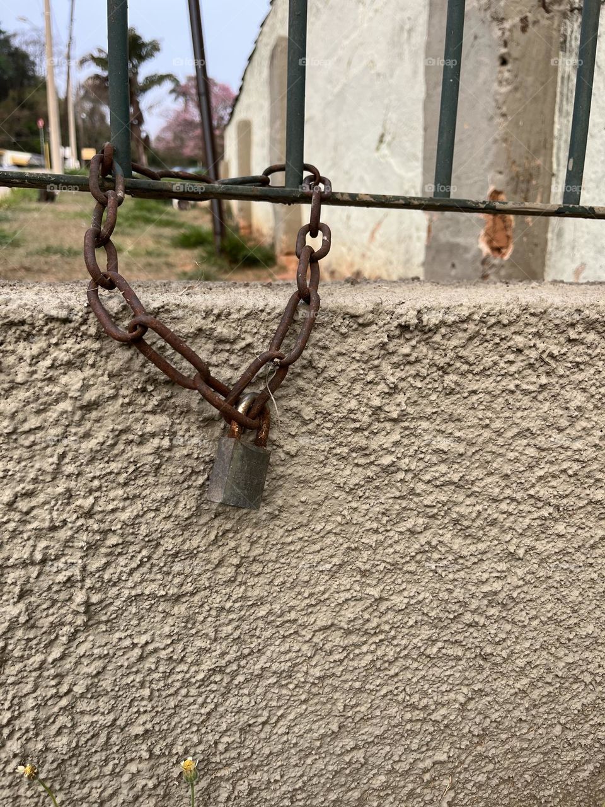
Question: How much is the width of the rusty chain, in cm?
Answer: about 20.0cm

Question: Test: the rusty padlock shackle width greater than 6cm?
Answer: no

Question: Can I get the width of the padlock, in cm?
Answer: about 3.9cm

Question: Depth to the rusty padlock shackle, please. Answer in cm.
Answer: about 65.8cm

